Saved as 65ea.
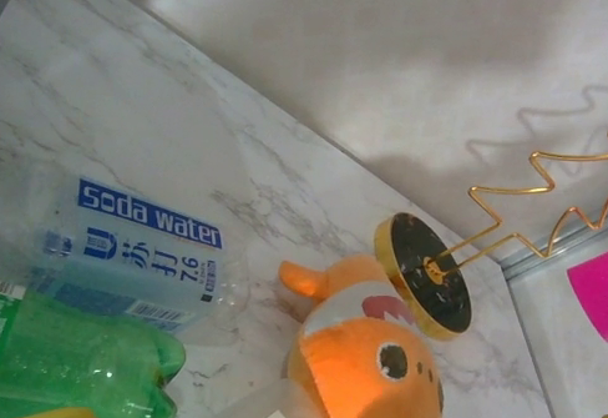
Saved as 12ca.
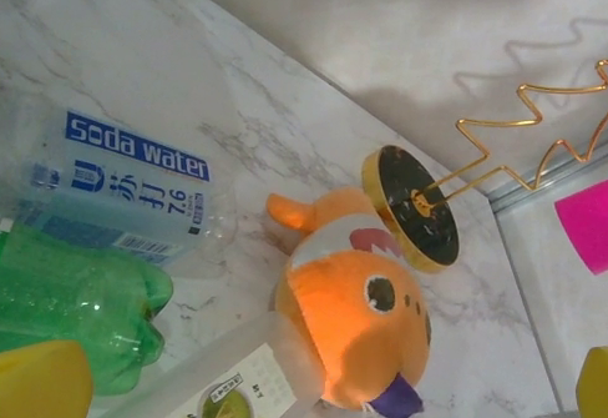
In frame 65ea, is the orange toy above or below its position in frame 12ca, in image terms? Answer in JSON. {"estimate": "below"}
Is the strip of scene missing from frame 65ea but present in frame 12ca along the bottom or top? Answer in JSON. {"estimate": "bottom"}
